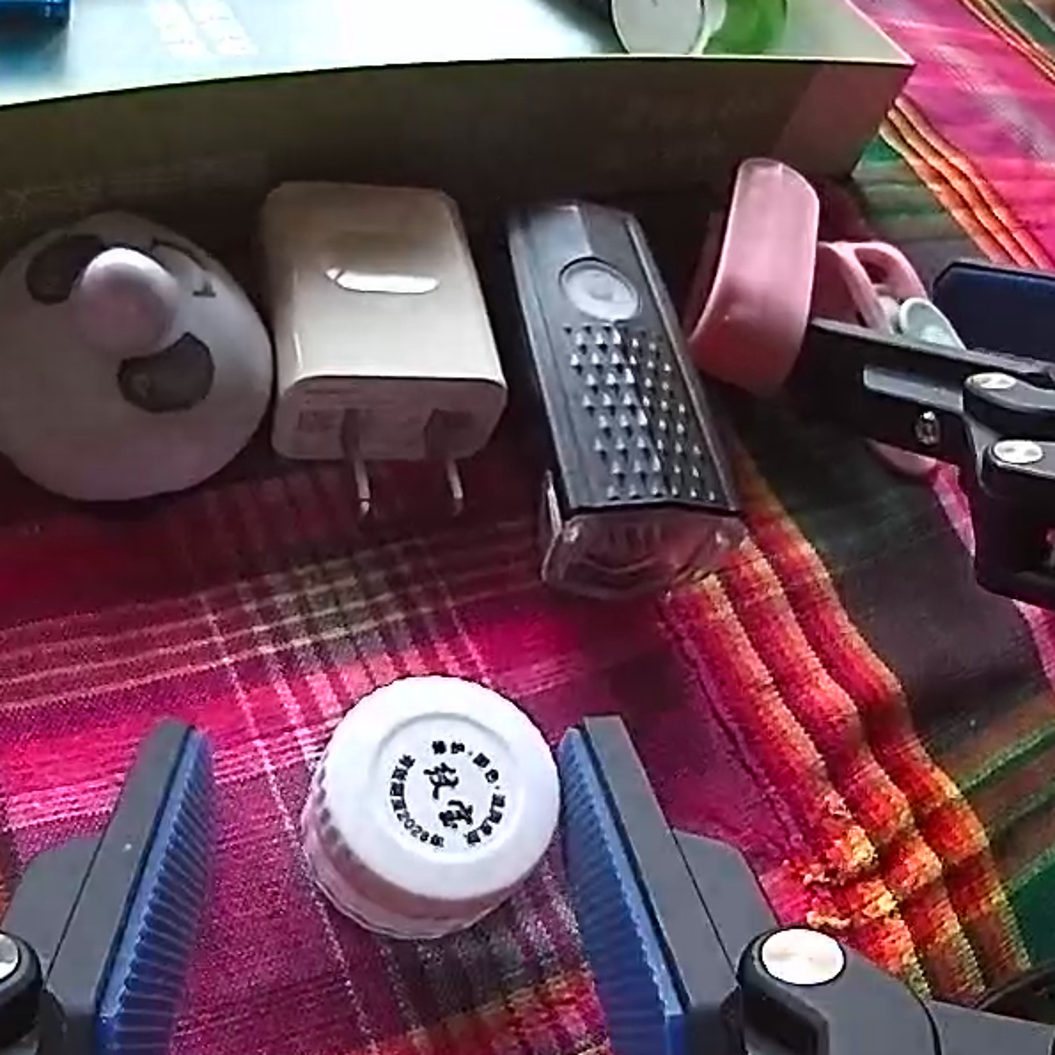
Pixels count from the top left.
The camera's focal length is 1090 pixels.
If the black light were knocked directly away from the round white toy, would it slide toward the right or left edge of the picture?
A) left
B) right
B)
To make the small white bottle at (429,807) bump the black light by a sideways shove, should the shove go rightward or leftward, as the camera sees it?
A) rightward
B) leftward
A)
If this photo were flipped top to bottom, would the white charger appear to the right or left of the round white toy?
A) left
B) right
B)
